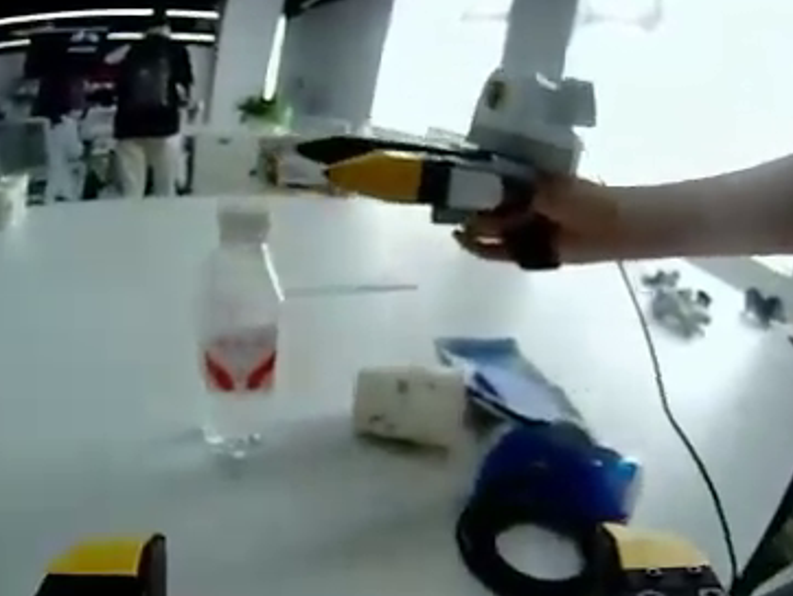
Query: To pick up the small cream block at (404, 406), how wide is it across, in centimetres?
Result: It's about 6.0 cm across.
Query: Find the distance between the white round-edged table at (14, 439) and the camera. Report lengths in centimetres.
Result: That's 28.2 cm.
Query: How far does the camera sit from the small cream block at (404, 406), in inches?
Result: Depth: 13.6 in.
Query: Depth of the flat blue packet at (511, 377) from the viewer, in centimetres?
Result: It's about 46.8 cm away.
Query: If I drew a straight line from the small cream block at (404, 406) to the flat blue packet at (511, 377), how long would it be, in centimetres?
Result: Close to 17.4 cm.
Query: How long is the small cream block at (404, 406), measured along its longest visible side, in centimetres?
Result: Maybe 8.8 cm.
